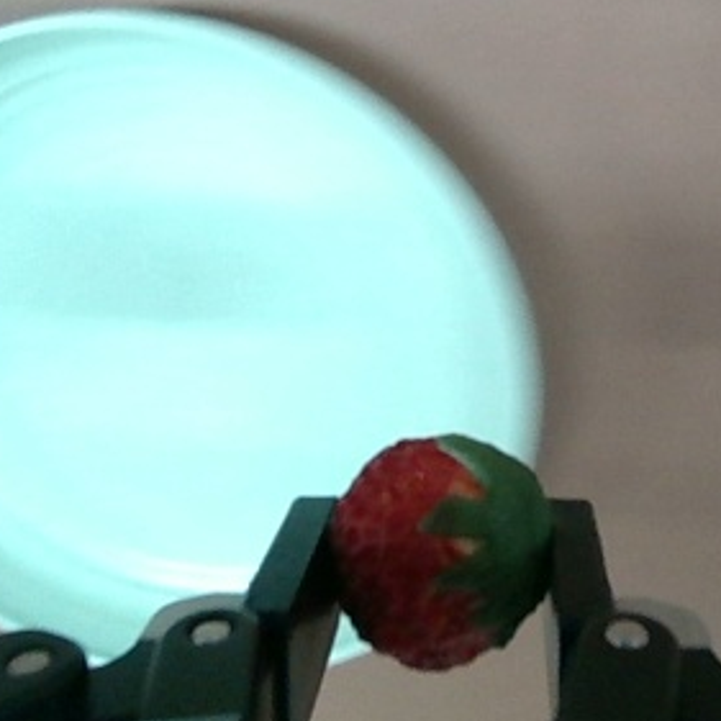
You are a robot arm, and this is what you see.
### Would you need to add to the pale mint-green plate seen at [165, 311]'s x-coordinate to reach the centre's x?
yes

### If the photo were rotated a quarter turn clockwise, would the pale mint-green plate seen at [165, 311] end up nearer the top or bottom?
top

